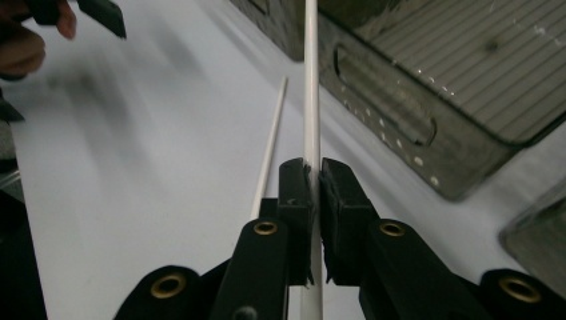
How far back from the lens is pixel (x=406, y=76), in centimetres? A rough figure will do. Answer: Estimated at 15 cm.
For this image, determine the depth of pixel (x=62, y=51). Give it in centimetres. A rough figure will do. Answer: Roughly 34 cm from the viewpoint.
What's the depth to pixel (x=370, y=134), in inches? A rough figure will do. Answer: Somewhere near 9 in.
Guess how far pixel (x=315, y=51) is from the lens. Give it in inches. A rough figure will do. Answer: It's roughly 6 in from the lens.
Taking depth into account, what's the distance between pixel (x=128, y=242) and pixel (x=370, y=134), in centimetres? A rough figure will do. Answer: Roughly 20 cm.
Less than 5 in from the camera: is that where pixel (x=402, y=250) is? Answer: yes
